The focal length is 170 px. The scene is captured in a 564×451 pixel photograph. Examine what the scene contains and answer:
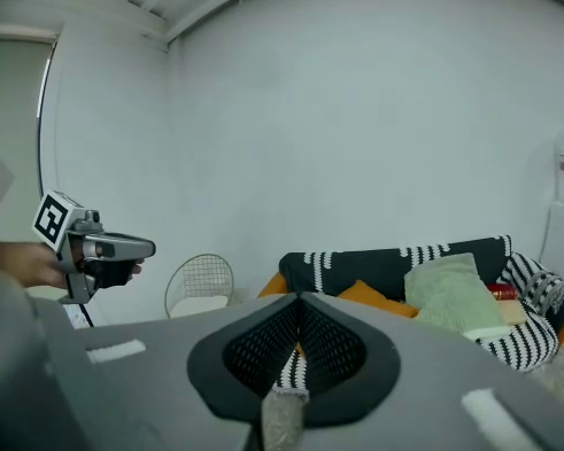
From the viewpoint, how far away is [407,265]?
0.862 metres

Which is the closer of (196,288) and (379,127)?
(379,127)

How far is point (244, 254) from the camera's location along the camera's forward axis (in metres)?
1.375

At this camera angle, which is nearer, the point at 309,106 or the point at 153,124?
the point at 309,106

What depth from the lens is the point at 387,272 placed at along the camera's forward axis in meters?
0.914

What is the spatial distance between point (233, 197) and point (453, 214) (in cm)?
145.2

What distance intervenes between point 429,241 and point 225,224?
1.432 meters

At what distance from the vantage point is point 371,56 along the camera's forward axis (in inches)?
24.76

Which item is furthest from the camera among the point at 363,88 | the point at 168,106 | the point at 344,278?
the point at 168,106

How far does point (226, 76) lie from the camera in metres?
0.976

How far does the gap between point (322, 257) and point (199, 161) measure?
3.894 ft

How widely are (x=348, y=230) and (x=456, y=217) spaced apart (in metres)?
0.675

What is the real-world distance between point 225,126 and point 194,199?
2.178 ft

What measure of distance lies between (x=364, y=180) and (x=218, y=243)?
122.5cm

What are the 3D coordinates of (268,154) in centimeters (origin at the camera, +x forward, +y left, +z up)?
(105.3, 9.4, 45.4)

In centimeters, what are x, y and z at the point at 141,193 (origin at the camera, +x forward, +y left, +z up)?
(106.6, 100.9, 20.8)

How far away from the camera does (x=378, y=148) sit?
2.633 feet

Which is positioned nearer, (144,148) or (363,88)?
(363,88)

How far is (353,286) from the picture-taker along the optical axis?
94.2cm

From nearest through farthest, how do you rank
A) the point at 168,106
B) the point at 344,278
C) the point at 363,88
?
the point at 363,88
the point at 344,278
the point at 168,106

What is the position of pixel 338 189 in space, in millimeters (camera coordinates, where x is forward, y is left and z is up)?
(963, -329, 208)

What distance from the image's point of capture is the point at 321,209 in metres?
1.040

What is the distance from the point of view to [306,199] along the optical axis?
1055 mm
